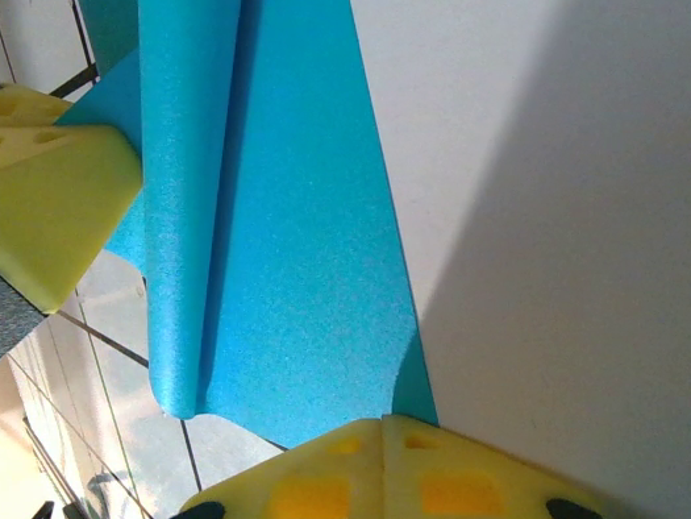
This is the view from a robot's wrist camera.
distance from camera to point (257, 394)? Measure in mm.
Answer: Its depth is about 128mm.
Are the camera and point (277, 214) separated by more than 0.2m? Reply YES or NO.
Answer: NO
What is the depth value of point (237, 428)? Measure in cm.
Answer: Looks like 14.8cm.
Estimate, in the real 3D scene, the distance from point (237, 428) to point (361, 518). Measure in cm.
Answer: Best guess: 9.5cm.
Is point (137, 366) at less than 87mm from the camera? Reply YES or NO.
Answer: NO
